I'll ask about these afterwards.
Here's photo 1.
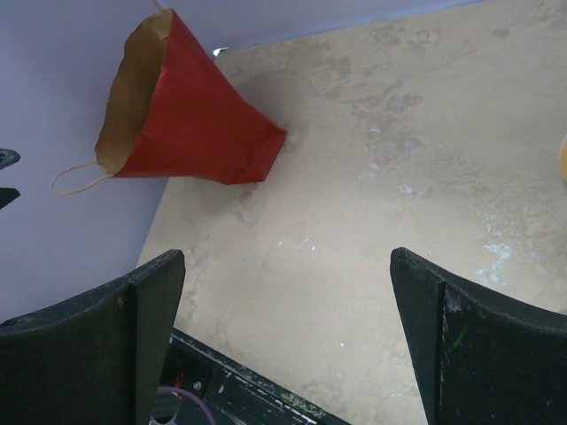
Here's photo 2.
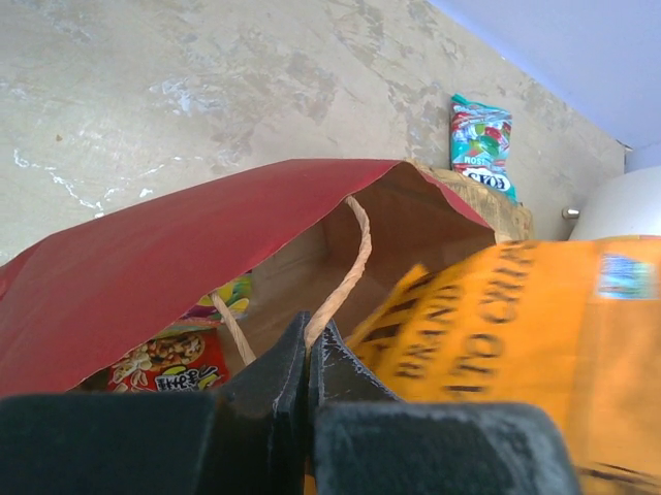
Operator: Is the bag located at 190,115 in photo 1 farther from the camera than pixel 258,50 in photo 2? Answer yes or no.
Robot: Yes.
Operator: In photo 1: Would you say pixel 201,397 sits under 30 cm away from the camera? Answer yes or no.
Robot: No.
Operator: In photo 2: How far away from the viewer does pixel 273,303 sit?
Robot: ~45.2 cm.
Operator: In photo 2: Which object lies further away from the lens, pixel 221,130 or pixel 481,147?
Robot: Pixel 481,147.
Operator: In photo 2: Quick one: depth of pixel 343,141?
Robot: ~53.9 cm.
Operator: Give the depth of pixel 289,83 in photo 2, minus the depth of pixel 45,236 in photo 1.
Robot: -21.7 cm.
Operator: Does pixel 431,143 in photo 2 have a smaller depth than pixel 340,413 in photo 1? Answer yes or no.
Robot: No.
